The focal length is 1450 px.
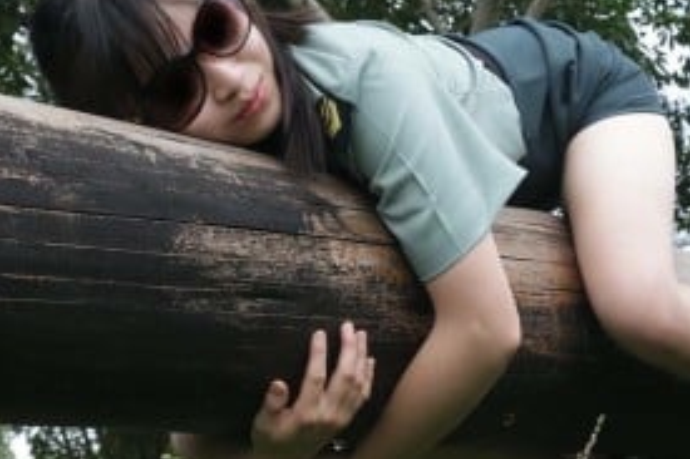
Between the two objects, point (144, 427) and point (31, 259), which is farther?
point (144, 427)

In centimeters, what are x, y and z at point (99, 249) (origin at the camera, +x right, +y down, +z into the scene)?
(-27, 2, 160)

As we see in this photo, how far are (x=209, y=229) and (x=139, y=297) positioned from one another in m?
0.14

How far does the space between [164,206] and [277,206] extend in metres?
0.19

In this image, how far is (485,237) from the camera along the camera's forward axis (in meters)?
1.91

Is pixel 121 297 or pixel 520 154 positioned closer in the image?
pixel 121 297

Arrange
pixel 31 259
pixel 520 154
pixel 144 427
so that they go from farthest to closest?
pixel 520 154 > pixel 144 427 > pixel 31 259

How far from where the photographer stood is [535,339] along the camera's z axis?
2.06 m

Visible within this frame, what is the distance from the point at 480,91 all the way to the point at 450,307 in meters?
0.48

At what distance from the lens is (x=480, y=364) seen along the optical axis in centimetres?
189

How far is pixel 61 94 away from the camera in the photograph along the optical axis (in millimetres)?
2092

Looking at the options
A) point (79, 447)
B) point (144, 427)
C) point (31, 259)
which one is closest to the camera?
point (31, 259)

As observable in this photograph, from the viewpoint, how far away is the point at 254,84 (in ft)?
6.49

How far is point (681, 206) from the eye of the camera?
11.1m

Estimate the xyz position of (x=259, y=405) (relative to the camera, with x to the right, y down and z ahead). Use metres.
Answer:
(-0.11, 0.23, 1.86)

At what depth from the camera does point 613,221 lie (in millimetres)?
2148

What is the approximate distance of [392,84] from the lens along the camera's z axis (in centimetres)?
200

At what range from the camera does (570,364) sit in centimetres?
211

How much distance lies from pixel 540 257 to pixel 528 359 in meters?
0.16

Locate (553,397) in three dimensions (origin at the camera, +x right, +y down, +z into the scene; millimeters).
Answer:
(305, 247, 2129)

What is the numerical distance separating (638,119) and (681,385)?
43 centimetres

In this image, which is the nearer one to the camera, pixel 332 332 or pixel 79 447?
pixel 332 332

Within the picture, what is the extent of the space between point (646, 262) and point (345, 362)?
1.67 feet
